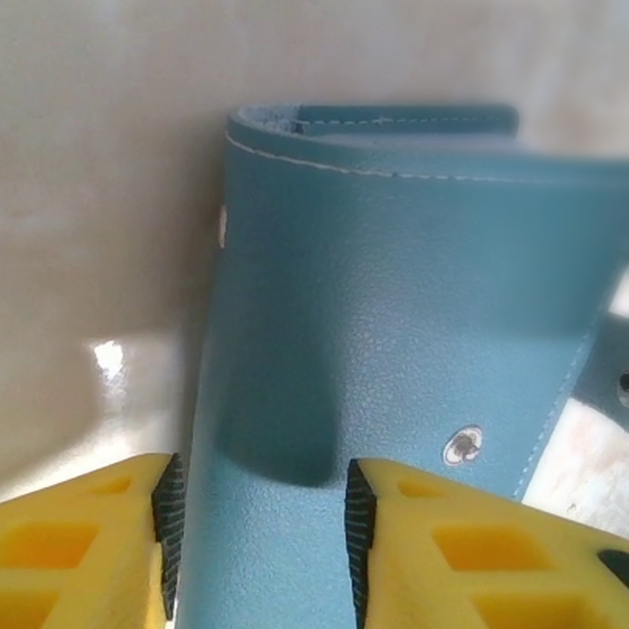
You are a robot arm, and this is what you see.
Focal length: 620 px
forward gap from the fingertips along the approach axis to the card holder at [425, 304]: 0.7 centimeters
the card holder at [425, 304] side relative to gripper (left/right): Right
